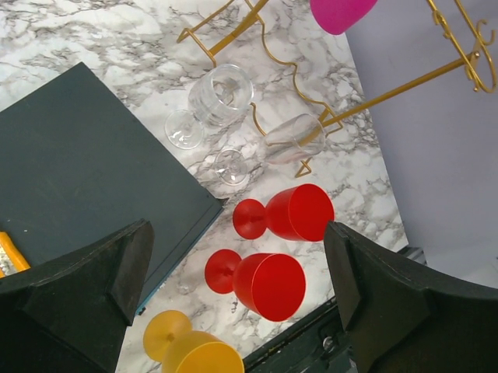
Determine the axial distance between the fingertips and the gold rack at (468, 60). A rough figure will do.

Approximately 26 cm

Sideways, where's the gold rack at (468, 60) compared to the fingertips? A rough figure will do.

Right: 26 cm

